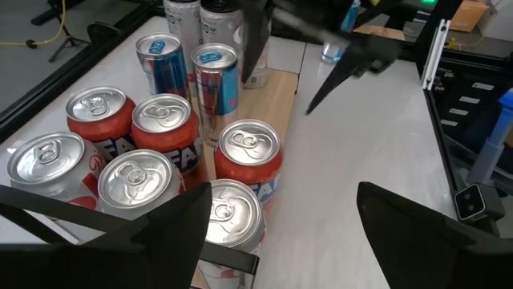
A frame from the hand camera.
- Quick one: lateral offset from the jaws to the silver Diet Coke can @ (x=236, y=232)? Use m.
= left: 0.026
- How far past the fingertips, in the pointing direction, is the silver-and-red cola can @ (x=248, y=152)? Use m.
= 0.111
- Test item: indicate whether the silver-and-red cola can @ (x=248, y=152) is located left or right of the gripper.
= left
- Along the direction of approach, how far does the silver Diet Coke can @ (x=236, y=232) lie ahead of the tips? Use m.
= 0.051
